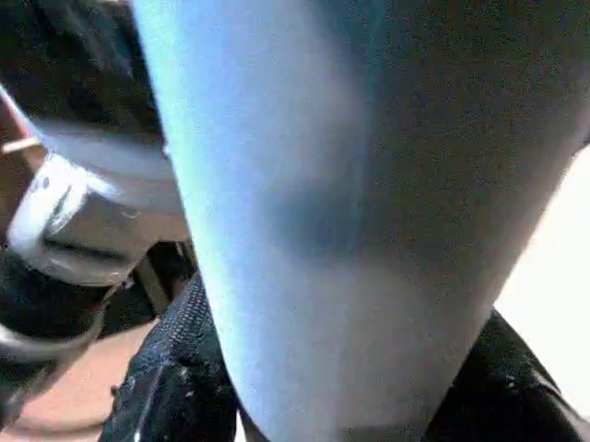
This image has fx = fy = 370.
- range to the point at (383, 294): 5 cm
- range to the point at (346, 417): 7 cm
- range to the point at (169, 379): 7 cm
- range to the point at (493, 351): 8 cm
